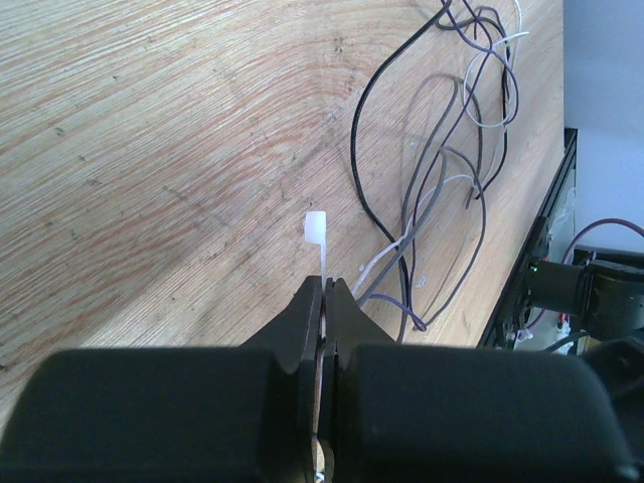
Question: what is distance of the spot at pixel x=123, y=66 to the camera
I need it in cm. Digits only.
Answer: 12

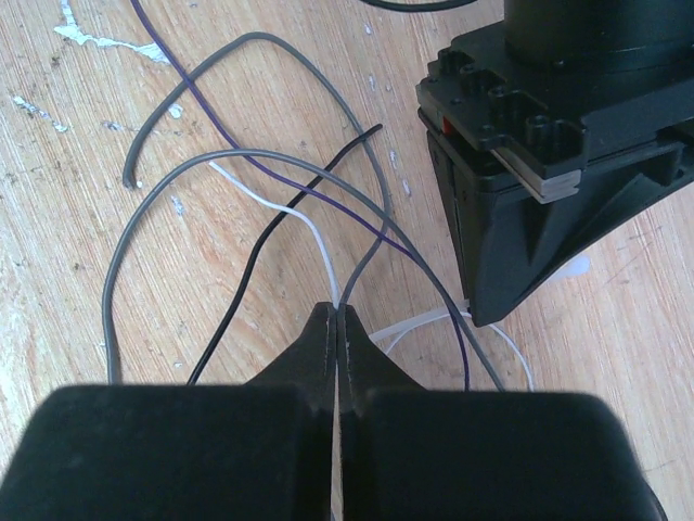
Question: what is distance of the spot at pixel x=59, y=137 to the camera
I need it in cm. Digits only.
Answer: 16

